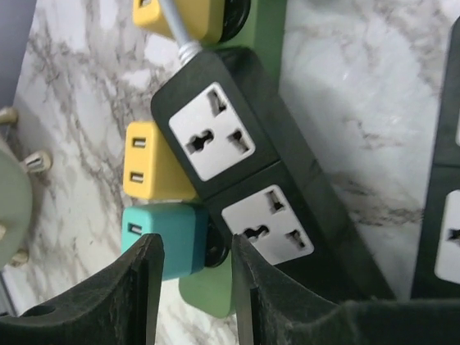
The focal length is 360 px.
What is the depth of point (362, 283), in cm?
15.0
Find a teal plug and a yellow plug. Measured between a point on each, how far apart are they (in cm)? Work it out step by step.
Teal plug: pixel (174, 220), depth ≈ 19.0 cm
Yellow plug: pixel (154, 177), depth ≈ 17.7 cm
Gap in the image plane ≈ 2.4 cm
Depth gap = 19.0 - 17.7 = 1.3 cm
Straight-line distance = sqrt(gap in the image plane^2 + depth gap^2) = sqrt(2.4^2 + 1.3^2) = 2.7 cm
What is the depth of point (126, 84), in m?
0.320
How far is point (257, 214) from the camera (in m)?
0.159
